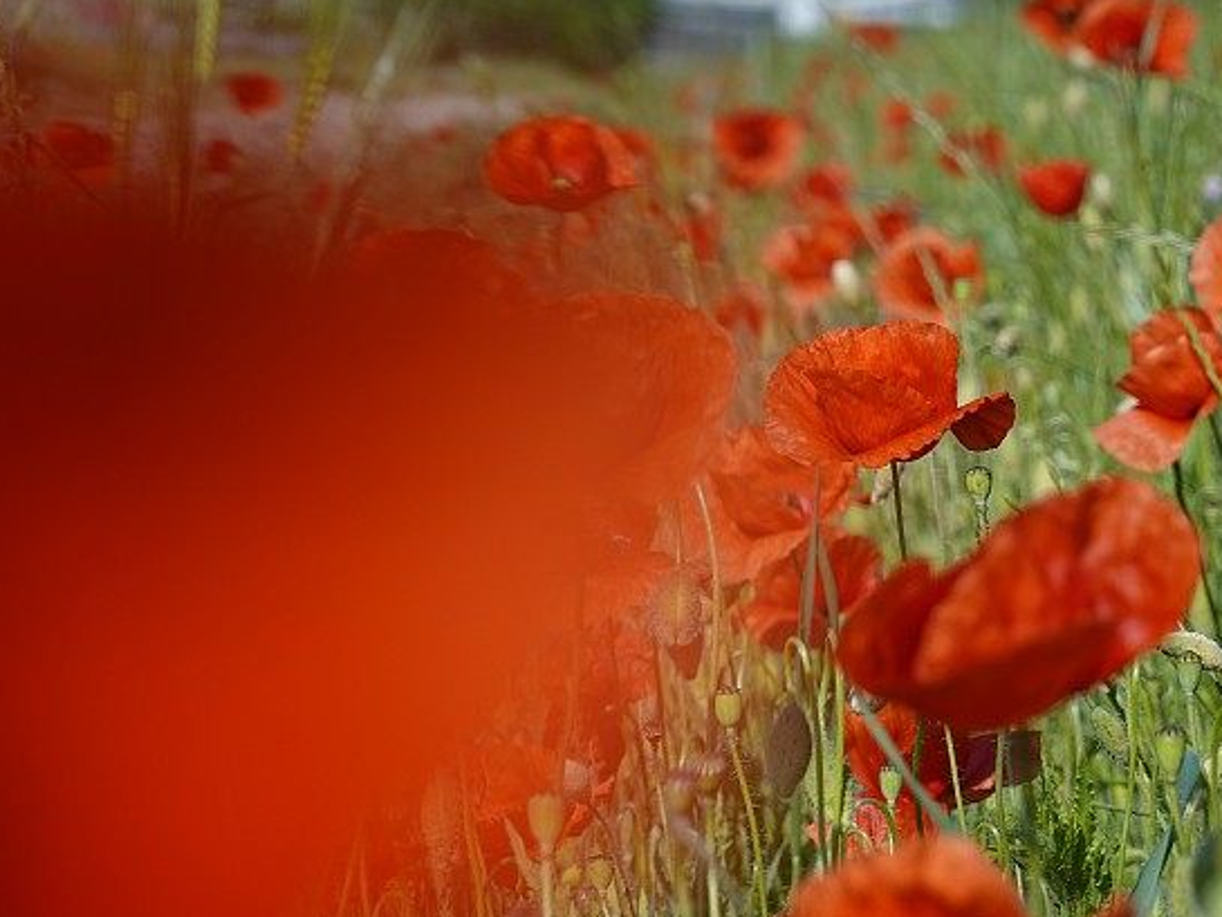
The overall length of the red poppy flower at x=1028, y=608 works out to 7.0 centimeters.
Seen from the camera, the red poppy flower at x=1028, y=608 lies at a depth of 49.7 centimeters.
